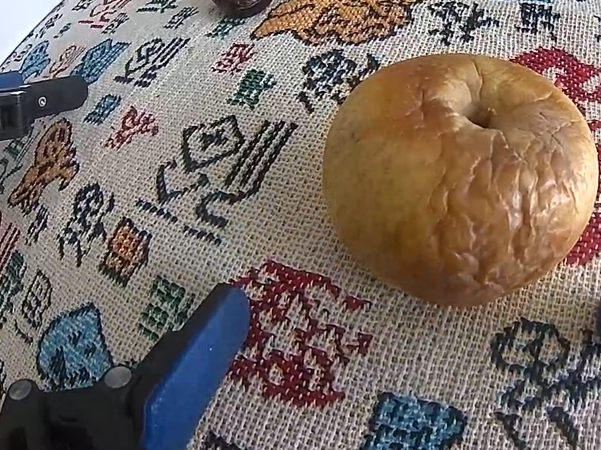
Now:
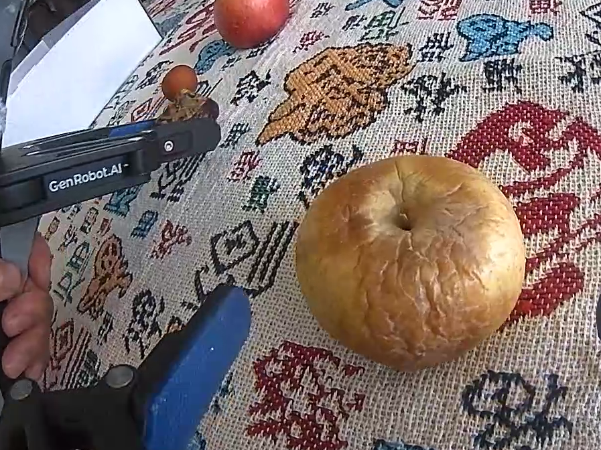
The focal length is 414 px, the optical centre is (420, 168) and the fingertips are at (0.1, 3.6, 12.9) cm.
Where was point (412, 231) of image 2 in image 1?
[502, 131]
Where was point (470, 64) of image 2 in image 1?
[503, 2]
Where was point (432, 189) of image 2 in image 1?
[520, 91]
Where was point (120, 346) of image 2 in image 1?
[52, 249]
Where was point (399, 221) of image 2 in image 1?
[480, 118]
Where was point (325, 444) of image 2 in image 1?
[314, 395]
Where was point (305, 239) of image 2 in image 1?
[358, 121]
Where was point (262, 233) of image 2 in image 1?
[249, 131]
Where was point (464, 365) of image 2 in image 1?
[495, 310]
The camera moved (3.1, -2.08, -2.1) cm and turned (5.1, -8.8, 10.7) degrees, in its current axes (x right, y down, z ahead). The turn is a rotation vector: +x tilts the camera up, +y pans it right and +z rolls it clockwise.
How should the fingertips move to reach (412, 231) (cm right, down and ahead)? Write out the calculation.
Same point in image 1: (502, 131)
Lens distortion: small
With the camera's turn undone = (502, 131) rotated by (-5.1, 8.8, -10.7) degrees = (564, 146)
Shift in x = 564 - 412 = 152 px
Pixels from centre = 564 - 420 = 144 px
Depth = (focal length * move right - pixels from centre * move ahead) / shift = (414 * 3.1 - 144 * (-2.1)) / 152 = (1283.4 - (-302.4)) / 152 = 1585.8 / 152 = 10.4 cm
Right of the camera = (x - centre x) * depth / focal length = (412 - 420) * 10.4 / 414 = -0.2 cm
Down from the camera = (y - centre y) * depth / focal length = (231 - 168) * 10.4 / 414 = 1.6 cm
Offset = (right, down, depth) - fingertips = (-0.2, 1.6, 10.4) - (0.1, 3.6, 12.9) = (-0.3, -2.0, -2.5) cm
If I closed now, would that point be between the fingertips? no
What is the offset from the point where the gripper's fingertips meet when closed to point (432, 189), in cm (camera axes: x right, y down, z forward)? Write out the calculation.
Same point in image 1: (520, 91)
Lens distortion: small
With the camera's turn undone = (520, 91) rotated by (-5.1, 8.8, -10.7) degrees = (575, 102)
Shift in x = 575 - 432 = 143 px
Pixels from centre = 575 - 420 = 155 px
Depth = (focal length * move right - pixels from centre * move ahead) / shift = (414 * 3.1 - 155 * (-2.1)) / 143 = (1283.4 - (-325.5)) / 143 = 1608.9 / 143 = 11.3 cm
Right of the camera = (x - centre x) * depth / focal length = (432 - 420) * 11.3 / 414 = 0.3 cm
Down from the camera = (y - centre y) * depth / focal length = (189 - 168) * 11.3 / 414 = 0.6 cm
Offset = (right, down, depth) - fingertips = (0.3, 0.6, 11.3) - (0.1, 3.6, 12.9) = (0.2, -3.0, -1.6) cm
If I closed now, would that point be between the fingertips? no
